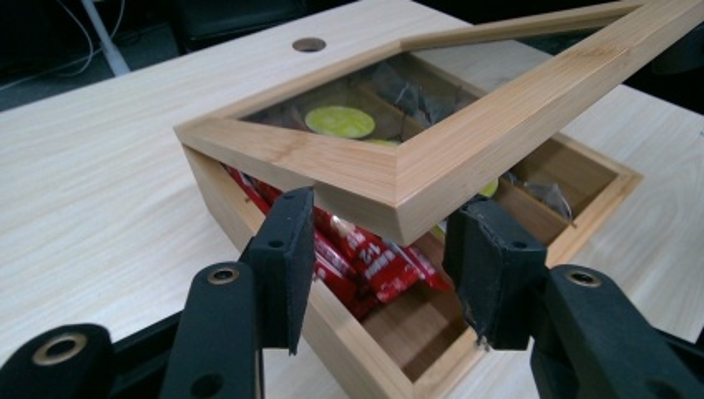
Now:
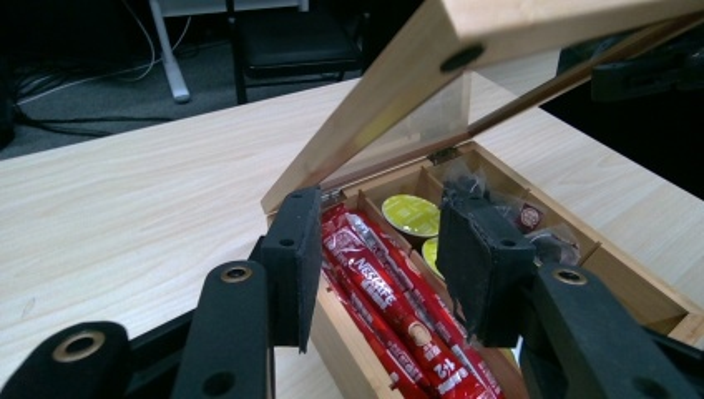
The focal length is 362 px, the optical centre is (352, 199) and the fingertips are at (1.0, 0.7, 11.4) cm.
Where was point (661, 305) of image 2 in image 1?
[596, 175]
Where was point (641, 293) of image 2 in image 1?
[577, 168]
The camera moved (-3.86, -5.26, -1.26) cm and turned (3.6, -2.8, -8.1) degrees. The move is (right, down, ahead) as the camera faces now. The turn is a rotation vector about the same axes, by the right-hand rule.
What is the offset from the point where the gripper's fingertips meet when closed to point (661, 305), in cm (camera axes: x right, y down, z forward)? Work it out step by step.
Match in image 1: (596, 175)
Lens distortion: small
Without the rotation = (596, 175) rotated by (-3.6, 2.8, 8.1) degrees = (622, 234)
Parallax in y = 234 − 305 = -71 px
Pixels from centre = 234 − 199 = 35 px
Depth = (focal length × move down − pixels from centre × move ahead) / parallax = (362 × (-5.26) − 35 × (-1.26)) / (-71) = (-1904.12 − (-44.1)) / (-71) = -1860.02 / (-71) = 26.2 cm
Right of the camera ≈ 22.7 cm
Down from the camera ≈ 7.7 cm
Offset = (right, down, depth) − fingertips = (22.7, 7.7, 26.2) − (1.0, 0.7, 11.4) = (21.7, 7.0, 14.8) cm
Would closing now pinch that exact spot? no
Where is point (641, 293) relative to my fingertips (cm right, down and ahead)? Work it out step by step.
Match in image 1: (577, 168)
Lens distortion: small
Without the rotation = (577, 168) rotated by (-3.6, 2.8, 8.1) degrees = (603, 224)
Parallax in y = 224 − 293 = -69 px
Pixels from centre = 224 − 199 = 25 px
Depth = (focal length × move down − pixels from centre × move ahead) / parallax = (362 × (-5.26) − 25 × (-1.26)) / (-69) = (-1904.12 − (-31.5)) / (-69) = -1872.62 / (-69) = 27.1 cm
Right of the camera ≈ 22.0 cm
Down from the camera ≈ 7.1 cm
Offset = (right, down, depth) − fingertips = (22.0, 7.1, 27.1) − (1.0, 0.7, 11.4) = (21.0, 6.4, 15.7) cm
Would closing now pinch that exact spot? no
